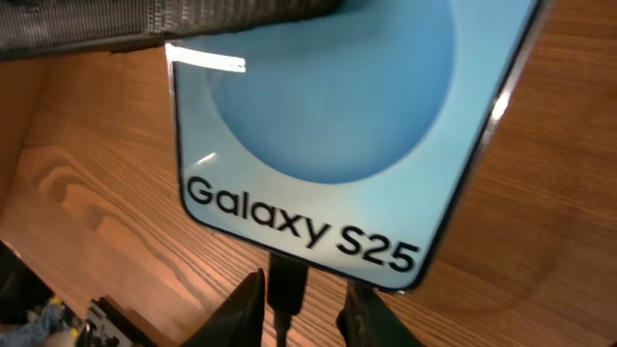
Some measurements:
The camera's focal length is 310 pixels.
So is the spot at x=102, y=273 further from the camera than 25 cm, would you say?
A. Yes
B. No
A

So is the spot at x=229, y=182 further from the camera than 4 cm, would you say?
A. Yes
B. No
A

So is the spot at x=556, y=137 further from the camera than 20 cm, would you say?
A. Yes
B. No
A

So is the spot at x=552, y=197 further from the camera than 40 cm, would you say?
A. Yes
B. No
B

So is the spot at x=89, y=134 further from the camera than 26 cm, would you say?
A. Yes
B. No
A

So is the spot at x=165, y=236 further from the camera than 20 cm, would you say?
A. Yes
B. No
A

